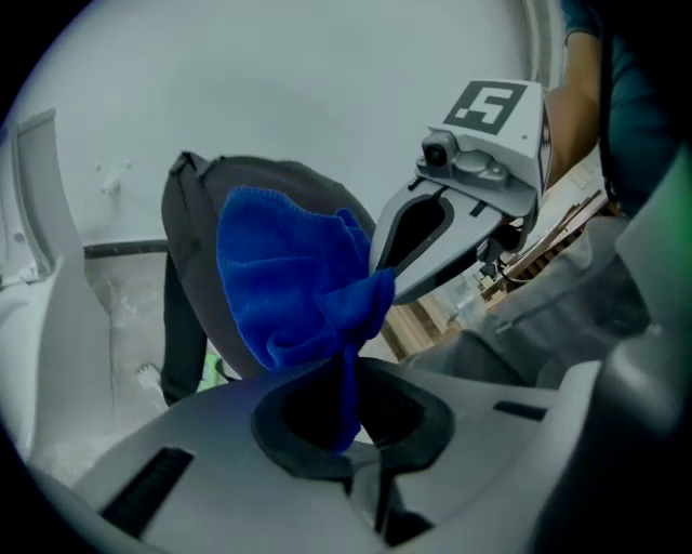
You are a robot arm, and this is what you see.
Estimate how far the spot at pixel x=302, y=160 lies from the spot at pixel x=409, y=174 in the physical scene. Give it in millimetres. Tell me briefly.
Somewhere around 810 mm.
Estimate how far the spot at pixel x=451, y=303 lies from the spot at pixel x=484, y=234 in the physical scene. Give it in millimetres. Tell me briefly.
Somewhere around 1612 mm.
Estimate how far the spot at pixel x=441, y=317 lies from the spot at pixel x=387, y=342 in the physical scene. Give it in millimetres. Tell me briefly.
Somewhere around 556 mm.
Does the gap between the lens and the spot at pixel x=420, y=332 exceed 680 mm?
Yes.
How much farther into the scene does the spot at pixel x=451, y=303 lie than the spot at pixel x=441, y=317 in millimetres? Tell me briefly.
216 mm, approximately.
Depth reading at the spot at pixel x=387, y=342 in millimetres? Tell me briefly.
Roughly 951 mm from the viewpoint.
For this image, is the spot at pixel x=302, y=160 less than 280 mm away from the camera?
No.
